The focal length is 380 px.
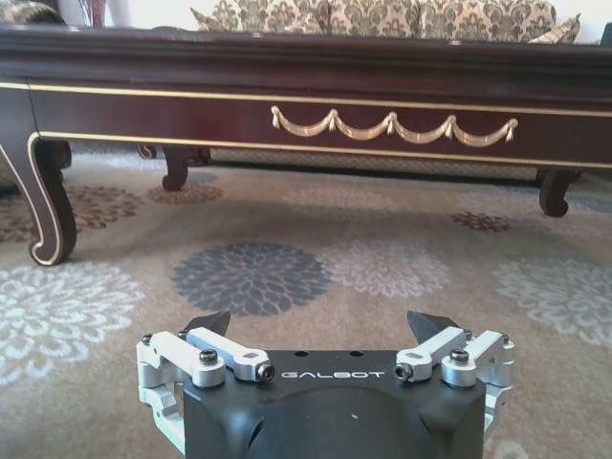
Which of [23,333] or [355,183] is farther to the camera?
[355,183]

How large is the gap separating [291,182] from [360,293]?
1.014 meters

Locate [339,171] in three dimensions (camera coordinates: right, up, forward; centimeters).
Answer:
(20.2, 31.7, 197.4)

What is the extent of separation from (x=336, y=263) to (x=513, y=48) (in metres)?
0.586

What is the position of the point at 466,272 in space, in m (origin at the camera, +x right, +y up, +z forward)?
(0.419, -0.103, 0.951)

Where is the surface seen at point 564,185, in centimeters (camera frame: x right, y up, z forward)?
(99.3, 17.3, 140.0)

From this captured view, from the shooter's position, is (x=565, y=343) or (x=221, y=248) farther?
(x=221, y=248)

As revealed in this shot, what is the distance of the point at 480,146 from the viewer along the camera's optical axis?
706mm

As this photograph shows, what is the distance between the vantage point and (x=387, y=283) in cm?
88.1

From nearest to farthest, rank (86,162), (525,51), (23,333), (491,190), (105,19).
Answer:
(525,51) < (23,333) < (491,190) < (86,162) < (105,19)

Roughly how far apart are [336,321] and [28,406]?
50.0 centimetres

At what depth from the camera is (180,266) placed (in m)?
0.924

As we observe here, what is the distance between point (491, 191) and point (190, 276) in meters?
1.492

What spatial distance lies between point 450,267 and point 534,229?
1.717 ft

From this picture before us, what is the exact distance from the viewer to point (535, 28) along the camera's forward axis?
2.099 metres

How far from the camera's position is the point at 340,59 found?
0.655 m

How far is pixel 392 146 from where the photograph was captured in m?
0.721

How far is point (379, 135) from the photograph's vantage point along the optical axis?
71.5 centimetres

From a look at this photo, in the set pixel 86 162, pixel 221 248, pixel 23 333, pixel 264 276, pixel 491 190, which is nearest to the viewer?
pixel 23 333

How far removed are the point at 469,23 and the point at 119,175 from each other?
2076mm

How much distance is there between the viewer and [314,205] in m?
1.434

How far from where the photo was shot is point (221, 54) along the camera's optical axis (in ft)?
2.196

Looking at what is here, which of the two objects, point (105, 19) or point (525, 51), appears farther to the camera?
point (105, 19)
